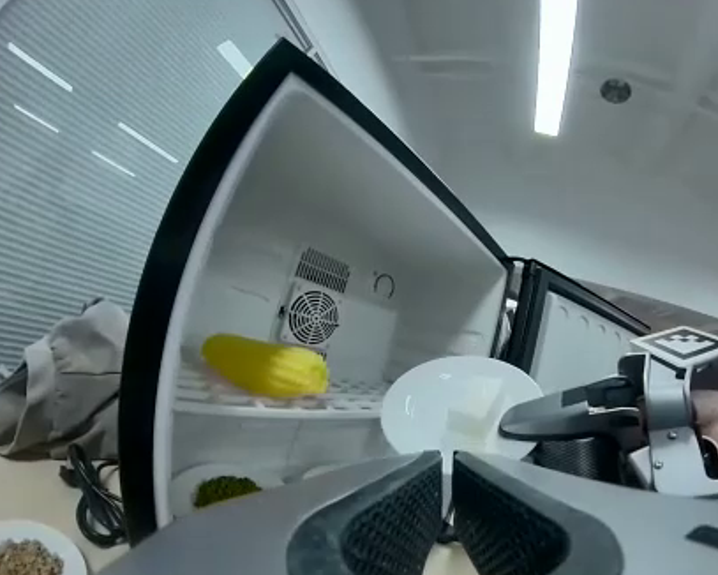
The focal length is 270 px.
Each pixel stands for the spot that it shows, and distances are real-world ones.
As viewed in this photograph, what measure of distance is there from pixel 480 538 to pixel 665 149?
3.388 meters

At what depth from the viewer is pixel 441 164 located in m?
3.122

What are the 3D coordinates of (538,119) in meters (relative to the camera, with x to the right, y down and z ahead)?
(1.240, -1.334, 1.542)

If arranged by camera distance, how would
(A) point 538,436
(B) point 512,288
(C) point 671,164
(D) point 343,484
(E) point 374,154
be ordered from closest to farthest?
(D) point 343,484, (A) point 538,436, (E) point 374,154, (B) point 512,288, (C) point 671,164

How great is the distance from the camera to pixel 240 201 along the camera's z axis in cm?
35.3

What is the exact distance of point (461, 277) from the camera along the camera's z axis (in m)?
0.429

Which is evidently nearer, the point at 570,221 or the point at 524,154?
the point at 570,221

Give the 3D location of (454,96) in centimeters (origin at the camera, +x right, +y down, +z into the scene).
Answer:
(82.8, -197.3, 231.1)

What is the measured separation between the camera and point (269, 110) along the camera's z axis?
0.171 m

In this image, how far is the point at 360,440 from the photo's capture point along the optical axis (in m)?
0.472

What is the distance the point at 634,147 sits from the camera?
1.583 m

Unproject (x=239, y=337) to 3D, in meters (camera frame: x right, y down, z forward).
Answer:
(-0.133, 0.052, 0.294)

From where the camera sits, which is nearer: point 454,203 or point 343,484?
point 343,484

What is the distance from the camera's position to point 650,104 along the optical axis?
116.1 cm

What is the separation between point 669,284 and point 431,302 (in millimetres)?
3025

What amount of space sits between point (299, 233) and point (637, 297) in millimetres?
3056

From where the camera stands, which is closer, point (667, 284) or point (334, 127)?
point (334, 127)

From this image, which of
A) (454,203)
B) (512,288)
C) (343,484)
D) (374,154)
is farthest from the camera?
(512,288)

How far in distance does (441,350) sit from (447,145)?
3.300m

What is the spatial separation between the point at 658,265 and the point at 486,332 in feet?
9.804

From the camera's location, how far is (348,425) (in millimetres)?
461

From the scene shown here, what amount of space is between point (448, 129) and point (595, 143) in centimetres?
161.1

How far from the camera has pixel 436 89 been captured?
2322mm
